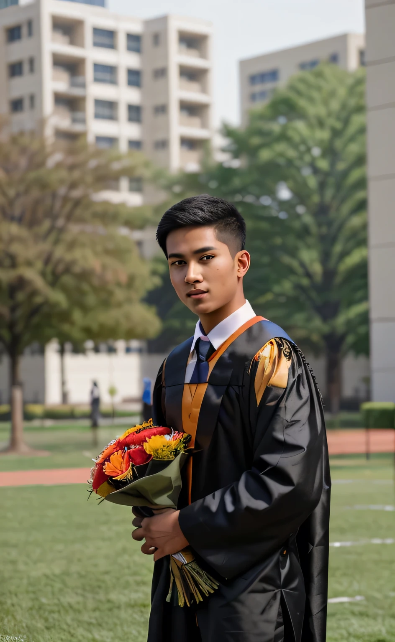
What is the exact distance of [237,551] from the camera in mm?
2504

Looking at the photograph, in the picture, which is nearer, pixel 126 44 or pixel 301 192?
pixel 301 192

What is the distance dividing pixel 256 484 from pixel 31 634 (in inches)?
143

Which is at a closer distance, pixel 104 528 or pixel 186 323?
pixel 104 528

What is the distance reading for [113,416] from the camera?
3544cm

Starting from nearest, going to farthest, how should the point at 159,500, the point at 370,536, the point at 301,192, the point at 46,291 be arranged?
the point at 159,500, the point at 370,536, the point at 46,291, the point at 301,192

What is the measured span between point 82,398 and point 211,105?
86.6ft

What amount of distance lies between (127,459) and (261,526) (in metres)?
0.47

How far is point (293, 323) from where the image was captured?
36281mm

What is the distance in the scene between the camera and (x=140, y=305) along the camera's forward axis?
28656mm

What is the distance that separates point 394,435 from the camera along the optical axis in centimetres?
2022

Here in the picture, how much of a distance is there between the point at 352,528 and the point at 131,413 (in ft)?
104

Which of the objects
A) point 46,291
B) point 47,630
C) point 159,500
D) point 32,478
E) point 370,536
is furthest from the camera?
point 46,291

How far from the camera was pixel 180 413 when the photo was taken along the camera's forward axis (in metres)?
2.70

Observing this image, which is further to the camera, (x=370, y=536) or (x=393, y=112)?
(x=393, y=112)

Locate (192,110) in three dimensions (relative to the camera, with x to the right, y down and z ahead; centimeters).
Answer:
(-41, -1663, 6438)

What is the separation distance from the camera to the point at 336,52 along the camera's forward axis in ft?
207

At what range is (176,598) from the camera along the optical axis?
270 cm

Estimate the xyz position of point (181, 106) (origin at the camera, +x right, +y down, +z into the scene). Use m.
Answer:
(-1.26, -16.76, 63.62)

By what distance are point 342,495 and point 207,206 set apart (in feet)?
35.3

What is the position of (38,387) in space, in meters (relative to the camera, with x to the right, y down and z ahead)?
(-9.80, 4.12, 50.22)

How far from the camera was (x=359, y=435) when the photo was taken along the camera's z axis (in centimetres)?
2667

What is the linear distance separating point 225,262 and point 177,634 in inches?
48.8
